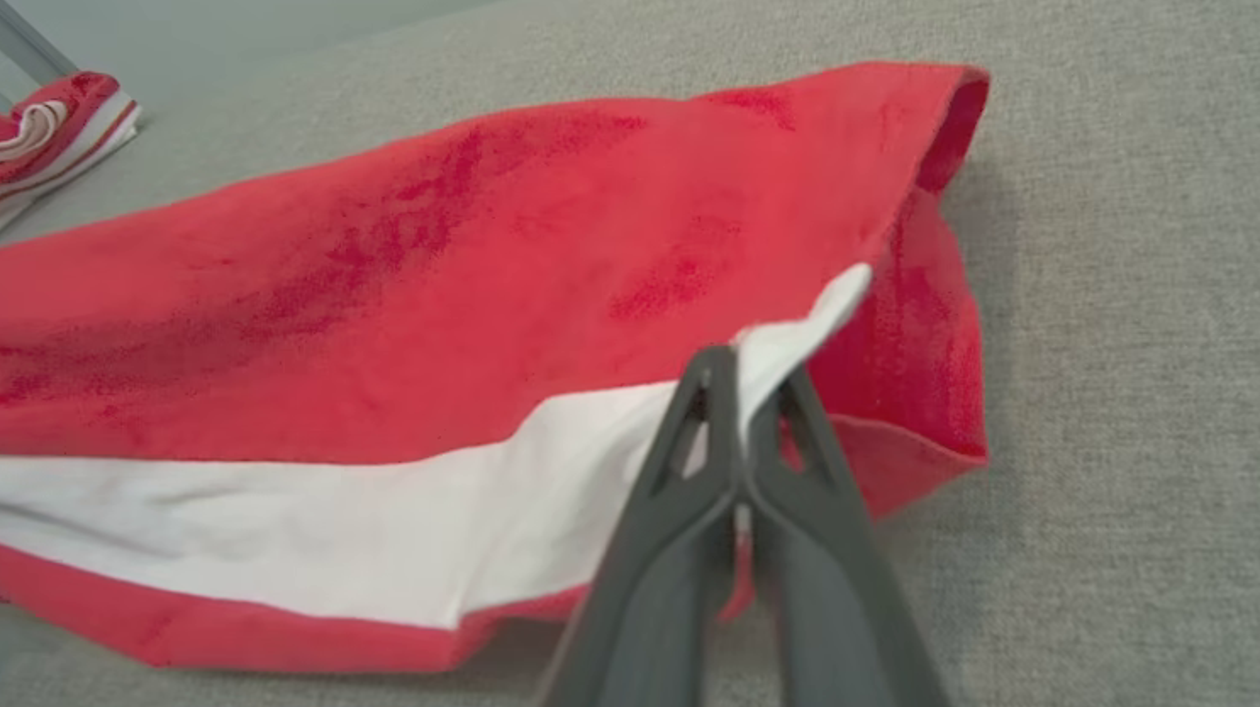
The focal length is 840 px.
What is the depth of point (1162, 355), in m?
0.162
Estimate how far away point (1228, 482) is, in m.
0.145
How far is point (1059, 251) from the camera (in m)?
0.185
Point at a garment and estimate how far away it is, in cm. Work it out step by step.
Pixel: (243, 426)
Opposite edges: (293, 171), (420, 669)
Apparent size = √((420 − 293)² + (669 − 171)²) = 514 px
Actual size ≈ 11.6 cm
Depth = focal length × actual size ÷ apparent size = 840 × 11.6 ÷ 514 = 19.0 cm
